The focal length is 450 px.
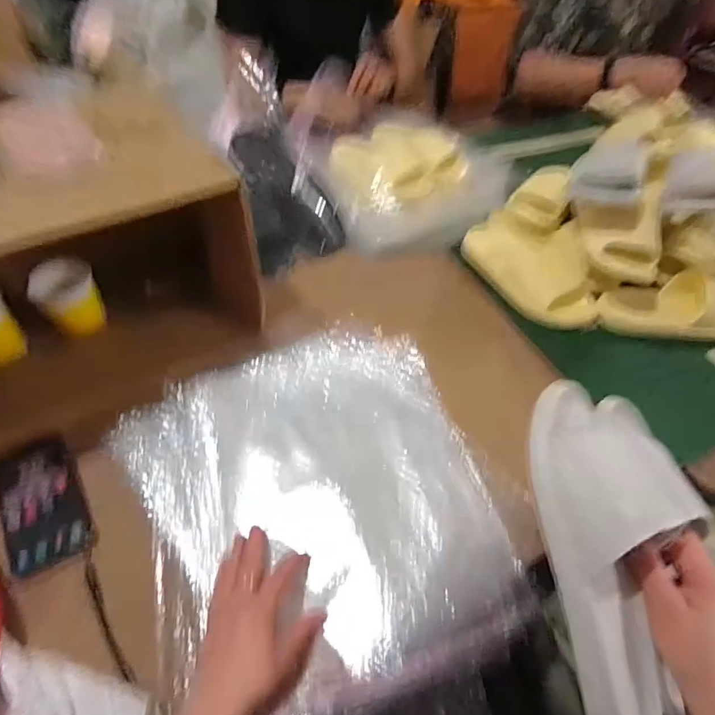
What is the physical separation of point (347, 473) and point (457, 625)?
20.2cm

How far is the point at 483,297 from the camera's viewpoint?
79.7 centimetres

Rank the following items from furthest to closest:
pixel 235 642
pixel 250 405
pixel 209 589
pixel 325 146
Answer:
1. pixel 325 146
2. pixel 250 405
3. pixel 209 589
4. pixel 235 642

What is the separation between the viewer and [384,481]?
0.529 m

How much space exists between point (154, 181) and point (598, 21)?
125.1 centimetres

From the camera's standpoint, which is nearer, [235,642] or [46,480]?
[235,642]

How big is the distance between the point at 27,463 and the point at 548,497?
0.552 meters

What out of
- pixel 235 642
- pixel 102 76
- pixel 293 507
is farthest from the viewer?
pixel 102 76

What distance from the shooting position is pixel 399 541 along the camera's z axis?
1.571 ft

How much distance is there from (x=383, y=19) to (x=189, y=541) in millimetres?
1326

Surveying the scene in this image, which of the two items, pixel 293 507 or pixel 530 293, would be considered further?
pixel 530 293

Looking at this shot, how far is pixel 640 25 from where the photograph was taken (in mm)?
1266

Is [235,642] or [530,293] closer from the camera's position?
[235,642]

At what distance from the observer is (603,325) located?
70.5 centimetres

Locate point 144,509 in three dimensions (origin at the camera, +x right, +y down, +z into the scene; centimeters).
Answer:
(-23.2, 16.8, 50.1)

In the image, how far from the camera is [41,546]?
1.567ft

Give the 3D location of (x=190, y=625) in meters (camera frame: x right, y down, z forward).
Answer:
(-0.160, 0.259, 0.430)

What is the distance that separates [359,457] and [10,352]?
485 mm

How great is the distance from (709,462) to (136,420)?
74.7 cm

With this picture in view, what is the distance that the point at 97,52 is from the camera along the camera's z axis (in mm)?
2237

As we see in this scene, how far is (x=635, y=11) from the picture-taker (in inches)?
48.74

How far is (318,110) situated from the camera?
1.005m

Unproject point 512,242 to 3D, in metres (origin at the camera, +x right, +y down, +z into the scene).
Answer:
(0.281, -0.205, 0.806)
